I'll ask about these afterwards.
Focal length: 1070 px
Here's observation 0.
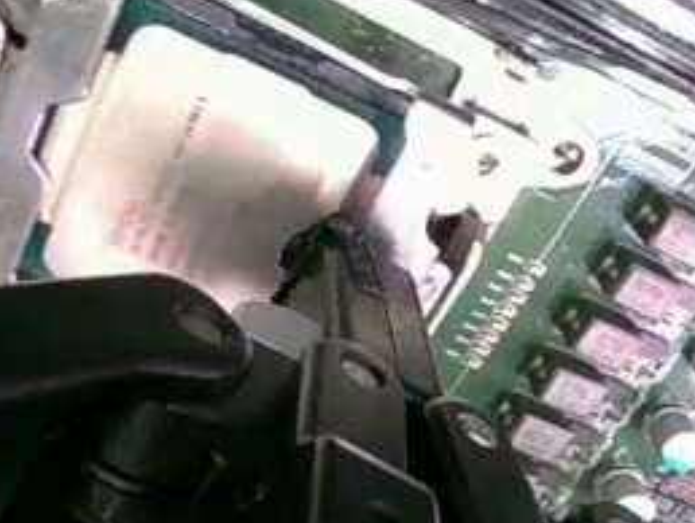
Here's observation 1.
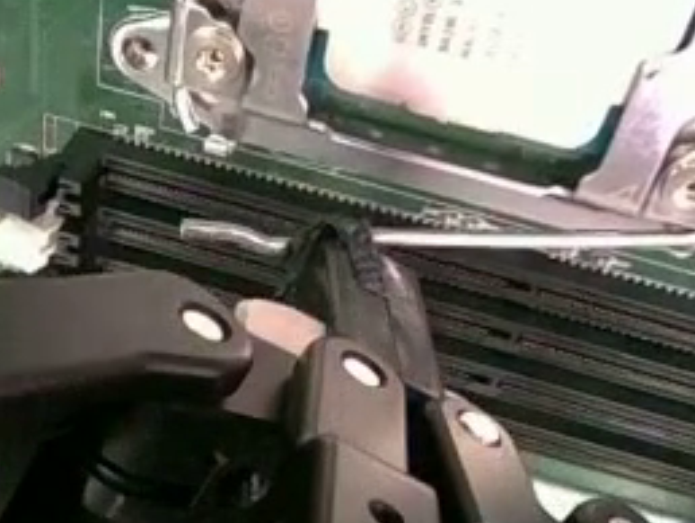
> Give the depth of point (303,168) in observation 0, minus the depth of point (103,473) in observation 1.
0.048 meters
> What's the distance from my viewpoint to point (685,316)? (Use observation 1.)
about 0.171 meters
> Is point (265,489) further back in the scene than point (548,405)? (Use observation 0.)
no
